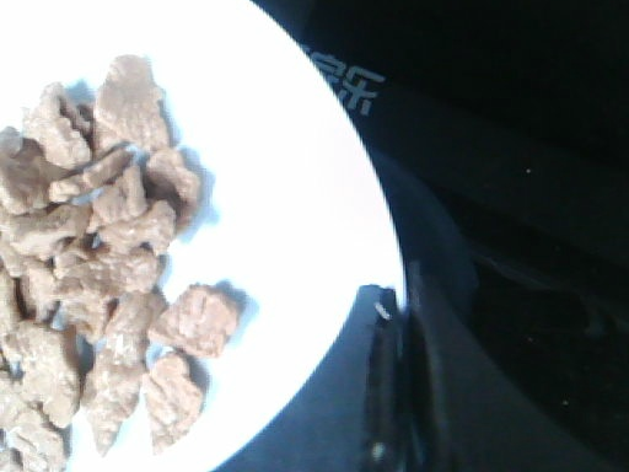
**Question:** If the camera pans steadily, which direction, right or left, makes the meat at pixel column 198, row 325 drop out of view soonest?
a: right
b: left
**Answer:** a

**Question:** Splitting the photo down the middle, which half would be safe to throw away if the meat is needed, right or left?
a: left
b: right
**Answer:** b

